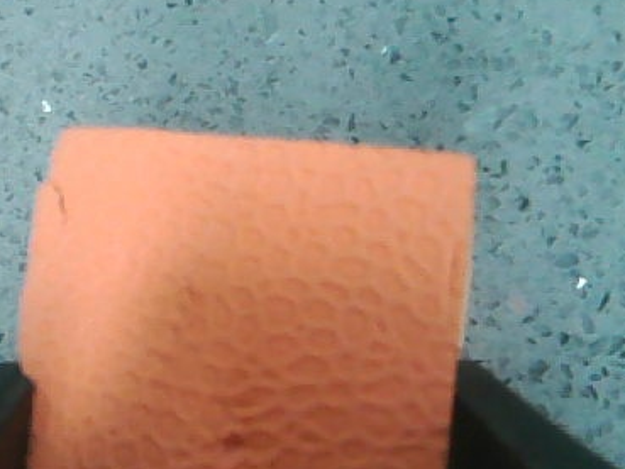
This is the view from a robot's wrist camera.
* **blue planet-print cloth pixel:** Can't see any blue planet-print cloth
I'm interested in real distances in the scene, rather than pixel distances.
* **point-to-point distance pixel column 375, row 312–pixel column 332, row 160:** 21 mm
* **the orange cube seen at column 248, row 397 camera distance:** 100 mm
* **range pixel column 456, row 273 to pixel column 456, row 437:** 19 mm
